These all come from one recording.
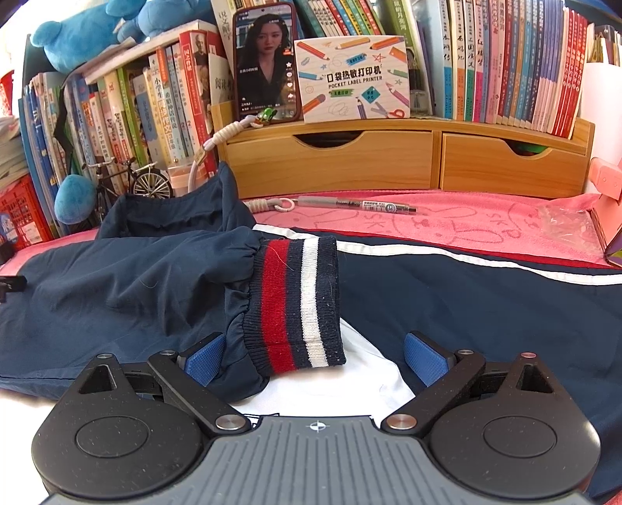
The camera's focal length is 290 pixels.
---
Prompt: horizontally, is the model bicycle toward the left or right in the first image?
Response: left

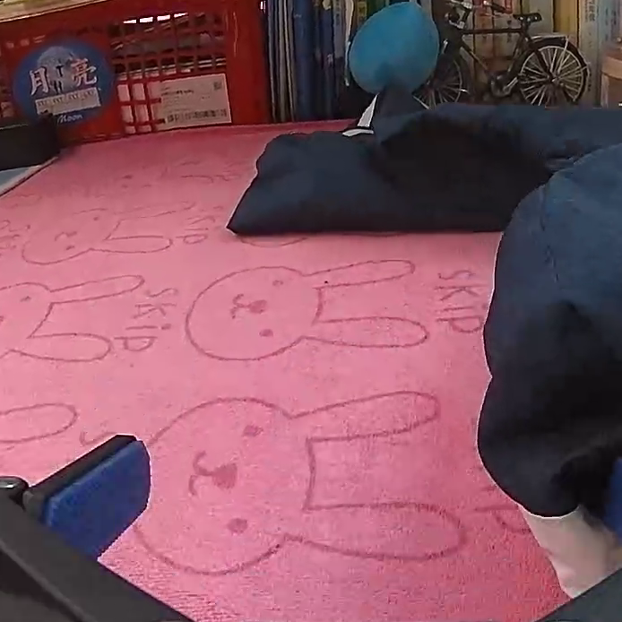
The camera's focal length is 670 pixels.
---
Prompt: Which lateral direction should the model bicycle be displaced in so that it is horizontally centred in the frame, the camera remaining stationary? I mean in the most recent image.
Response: left

